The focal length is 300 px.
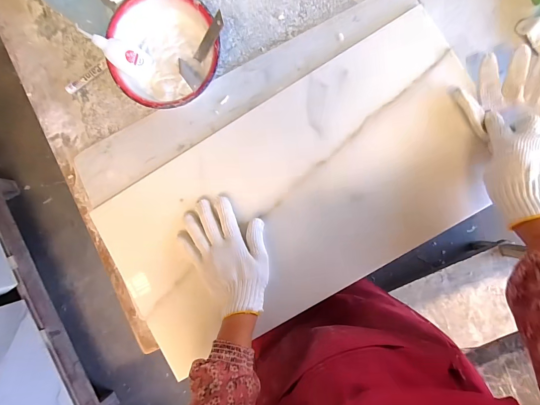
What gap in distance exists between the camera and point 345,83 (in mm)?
449

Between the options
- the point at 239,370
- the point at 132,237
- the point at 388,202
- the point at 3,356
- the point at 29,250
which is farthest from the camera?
the point at 29,250

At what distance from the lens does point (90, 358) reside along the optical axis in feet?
4.31

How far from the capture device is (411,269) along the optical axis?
1.17 meters

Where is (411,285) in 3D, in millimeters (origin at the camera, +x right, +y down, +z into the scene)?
(511, 300, 1023)

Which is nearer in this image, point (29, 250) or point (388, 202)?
point (388, 202)

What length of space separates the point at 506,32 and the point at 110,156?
641 mm

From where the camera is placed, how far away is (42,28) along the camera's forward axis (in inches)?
22.03

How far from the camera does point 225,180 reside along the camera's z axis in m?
0.47

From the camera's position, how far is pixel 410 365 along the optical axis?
1.095 ft

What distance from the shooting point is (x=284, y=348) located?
1.548 ft

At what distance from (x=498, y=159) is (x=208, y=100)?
16.48 inches

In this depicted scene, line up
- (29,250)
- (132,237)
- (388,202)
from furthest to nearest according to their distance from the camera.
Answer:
(29,250) → (132,237) → (388,202)

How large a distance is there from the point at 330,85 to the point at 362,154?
0.11 m

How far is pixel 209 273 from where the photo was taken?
0.43 m

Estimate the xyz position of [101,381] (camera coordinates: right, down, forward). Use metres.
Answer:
(-0.740, 0.796, 1.322)

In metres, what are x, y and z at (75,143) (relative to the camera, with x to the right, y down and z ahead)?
(-0.338, -0.102, 0.544)

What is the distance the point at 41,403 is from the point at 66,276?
0.50 meters

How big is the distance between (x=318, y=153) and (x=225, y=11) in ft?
0.95

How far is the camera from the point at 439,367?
1.055 ft

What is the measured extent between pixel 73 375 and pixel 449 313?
4.881 ft

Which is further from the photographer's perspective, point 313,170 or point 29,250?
point 29,250
